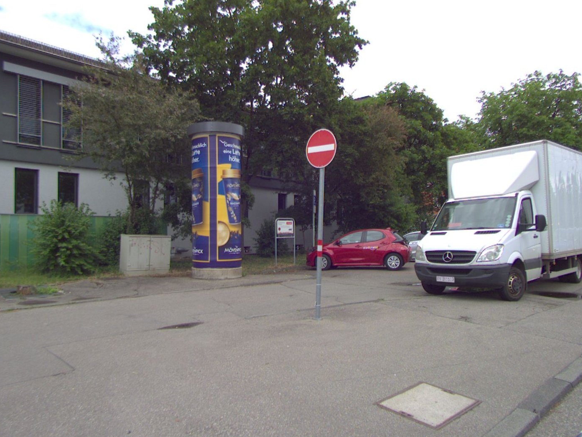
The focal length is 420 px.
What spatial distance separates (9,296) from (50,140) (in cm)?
894

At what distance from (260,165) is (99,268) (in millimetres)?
8264

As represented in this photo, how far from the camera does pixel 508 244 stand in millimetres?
8578

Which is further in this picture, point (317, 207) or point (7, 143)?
point (317, 207)

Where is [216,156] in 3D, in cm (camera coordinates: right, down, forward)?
(-205, -162, 1127)

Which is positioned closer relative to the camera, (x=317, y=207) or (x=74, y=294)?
(x=74, y=294)

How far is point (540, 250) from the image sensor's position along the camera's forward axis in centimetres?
960

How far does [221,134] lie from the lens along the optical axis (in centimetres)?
1133

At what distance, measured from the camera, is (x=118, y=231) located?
1351 centimetres

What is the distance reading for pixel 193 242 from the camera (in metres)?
11.5

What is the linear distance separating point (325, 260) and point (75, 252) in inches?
336

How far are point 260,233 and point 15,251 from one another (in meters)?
10.7

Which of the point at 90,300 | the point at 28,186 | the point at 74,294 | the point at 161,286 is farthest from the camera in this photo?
the point at 28,186

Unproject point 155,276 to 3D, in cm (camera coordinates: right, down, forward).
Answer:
(-364, 151, 1090)

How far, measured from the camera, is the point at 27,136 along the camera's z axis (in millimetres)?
15054

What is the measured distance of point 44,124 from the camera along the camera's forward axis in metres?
15.1

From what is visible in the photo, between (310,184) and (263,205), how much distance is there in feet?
12.8

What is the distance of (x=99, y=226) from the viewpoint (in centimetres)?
1394

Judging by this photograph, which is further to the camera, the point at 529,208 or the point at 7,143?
the point at 7,143

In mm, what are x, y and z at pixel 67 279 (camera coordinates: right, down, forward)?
(-5830, 1529, 10459)

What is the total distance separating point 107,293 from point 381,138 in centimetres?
1296

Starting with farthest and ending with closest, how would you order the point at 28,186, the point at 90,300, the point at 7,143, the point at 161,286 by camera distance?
the point at 28,186
the point at 7,143
the point at 161,286
the point at 90,300

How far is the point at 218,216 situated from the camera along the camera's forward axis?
11.2m
